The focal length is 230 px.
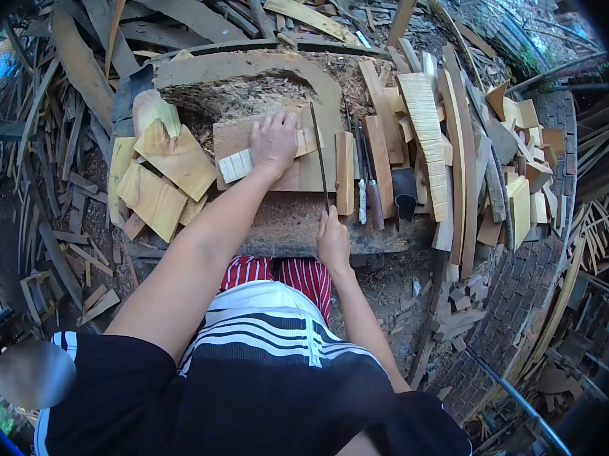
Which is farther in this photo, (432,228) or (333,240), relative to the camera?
(432,228)

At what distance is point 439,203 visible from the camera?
559 mm

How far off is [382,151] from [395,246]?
0.308 m

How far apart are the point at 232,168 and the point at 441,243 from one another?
1.964 ft

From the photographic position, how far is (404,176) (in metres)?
0.624

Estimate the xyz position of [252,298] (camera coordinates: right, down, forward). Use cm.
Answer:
(-8.7, 12.0, 37.5)

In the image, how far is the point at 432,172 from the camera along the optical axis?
534mm

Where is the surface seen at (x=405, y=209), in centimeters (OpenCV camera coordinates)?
(29.2, -5.4, 63.4)

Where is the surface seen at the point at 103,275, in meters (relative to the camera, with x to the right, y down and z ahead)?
(-1.279, 0.307, 1.061)

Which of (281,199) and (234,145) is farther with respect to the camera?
(281,199)

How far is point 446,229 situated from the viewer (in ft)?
2.017

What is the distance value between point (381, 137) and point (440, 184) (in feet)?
0.668

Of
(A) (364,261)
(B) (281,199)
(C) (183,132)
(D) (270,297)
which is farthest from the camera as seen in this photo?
(A) (364,261)

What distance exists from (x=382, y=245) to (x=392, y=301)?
0.970m

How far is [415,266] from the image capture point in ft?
4.763

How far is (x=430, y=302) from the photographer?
1.506 meters

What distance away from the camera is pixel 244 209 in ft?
0.997

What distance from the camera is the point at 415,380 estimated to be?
160.2 cm

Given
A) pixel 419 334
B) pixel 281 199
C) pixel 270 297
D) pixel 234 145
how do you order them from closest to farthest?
pixel 270 297 → pixel 234 145 → pixel 281 199 → pixel 419 334

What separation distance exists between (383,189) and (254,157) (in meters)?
0.374

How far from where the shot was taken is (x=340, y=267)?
0.433 meters

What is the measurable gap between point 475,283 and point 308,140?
1.936m

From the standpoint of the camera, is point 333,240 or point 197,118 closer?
point 333,240
